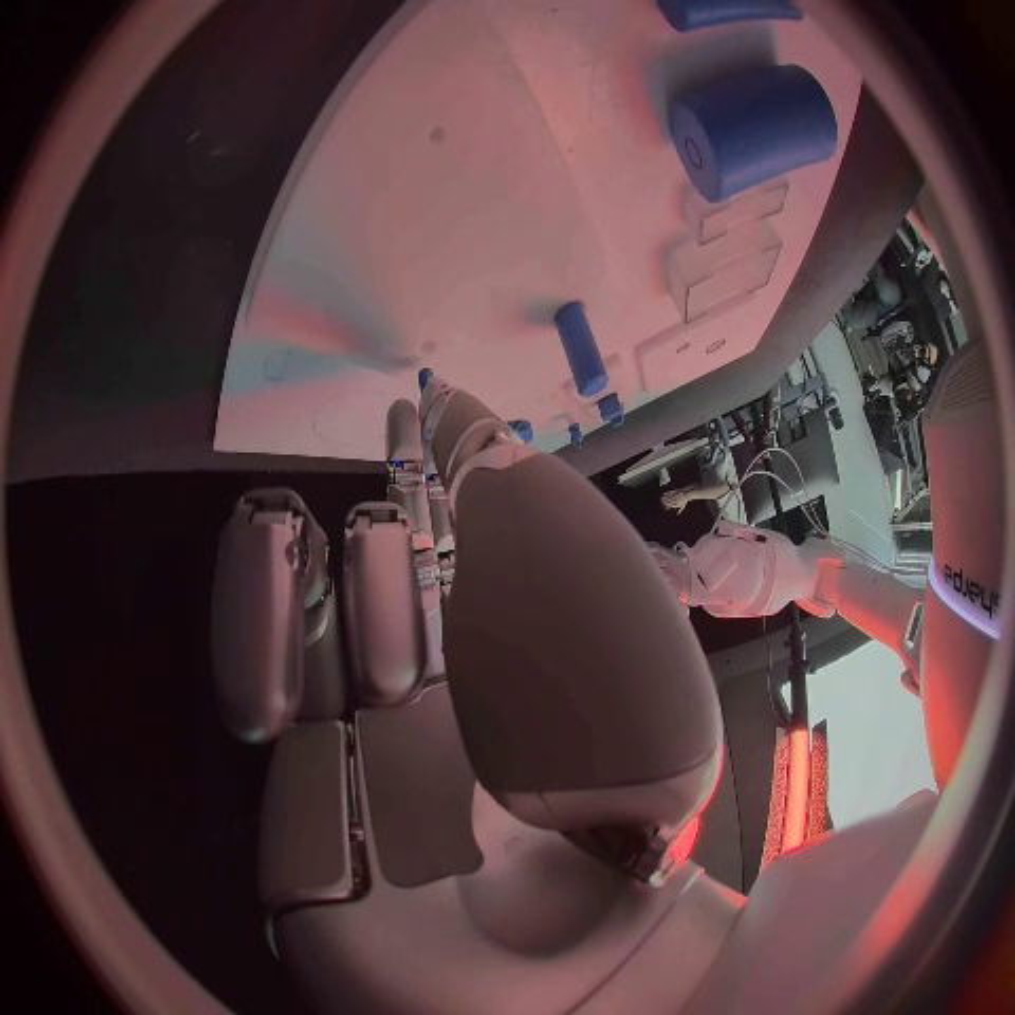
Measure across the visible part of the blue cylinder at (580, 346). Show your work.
Physical span ≈ 4.1 cm
Edge pixels: (566, 304), (596, 392)
Span in pixels = sqrt((596 - 566)^2 + (392 - 304)^2) = 93 px
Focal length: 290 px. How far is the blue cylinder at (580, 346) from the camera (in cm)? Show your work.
Distance = focal length * physical span / span in pixels = 290 * 4.1 / 93 = 12.8 cm
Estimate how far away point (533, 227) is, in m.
0.096
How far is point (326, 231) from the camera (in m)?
0.070
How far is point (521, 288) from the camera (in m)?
0.126
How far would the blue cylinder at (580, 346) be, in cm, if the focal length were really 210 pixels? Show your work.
Distance = focal length * physical span / span in pixels = 210 * 4.1 / 93 = 9.3 cm
